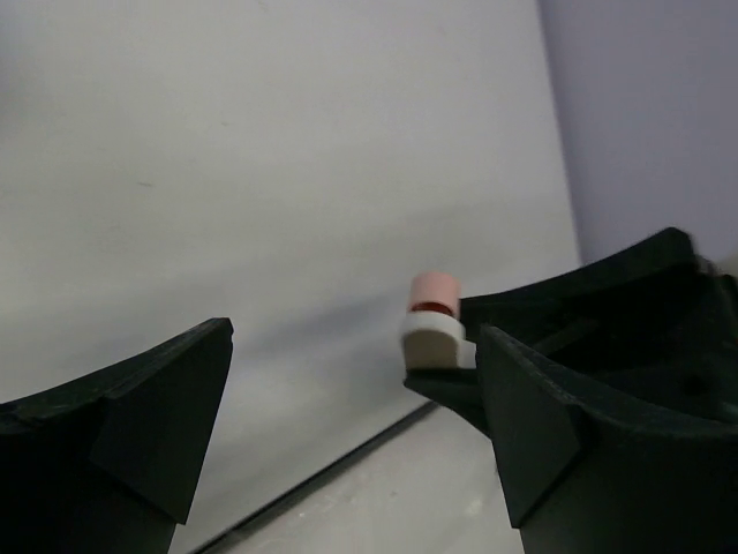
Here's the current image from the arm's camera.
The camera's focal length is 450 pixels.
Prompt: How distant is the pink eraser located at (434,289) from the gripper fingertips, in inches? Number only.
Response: 2.2

